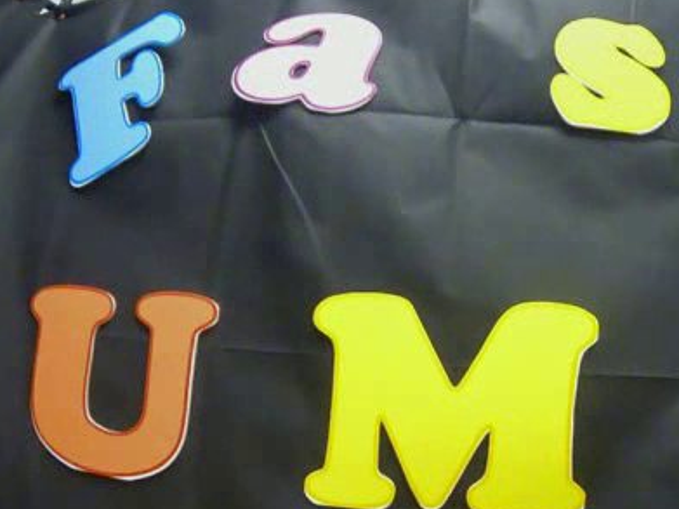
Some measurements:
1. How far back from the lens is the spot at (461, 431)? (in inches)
I'd say 23.2 in.
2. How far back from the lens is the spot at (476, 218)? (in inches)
I'd say 26.6 in.
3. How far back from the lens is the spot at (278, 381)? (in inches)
I'd say 25.7 in.
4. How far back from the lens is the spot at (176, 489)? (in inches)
I'd say 24.9 in.
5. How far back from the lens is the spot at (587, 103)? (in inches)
I'd say 28.0 in.
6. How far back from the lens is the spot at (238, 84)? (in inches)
I'd say 31.8 in.
